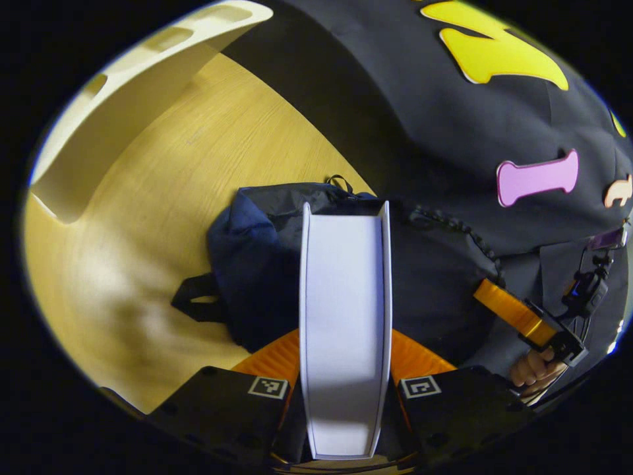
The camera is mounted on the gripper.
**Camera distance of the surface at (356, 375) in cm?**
I'd estimate 8 centimeters.

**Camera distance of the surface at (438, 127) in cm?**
I'd estimate 30 centimeters.

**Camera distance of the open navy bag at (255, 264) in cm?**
I'd estimate 26 centimeters.

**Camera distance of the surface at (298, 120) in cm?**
I'd estimate 35 centimeters.

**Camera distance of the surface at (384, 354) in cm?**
I'd estimate 8 centimeters.

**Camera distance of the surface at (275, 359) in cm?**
I'd estimate 9 centimeters.

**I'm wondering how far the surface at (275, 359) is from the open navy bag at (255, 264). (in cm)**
17 centimeters

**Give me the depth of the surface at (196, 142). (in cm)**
About 22 centimeters.

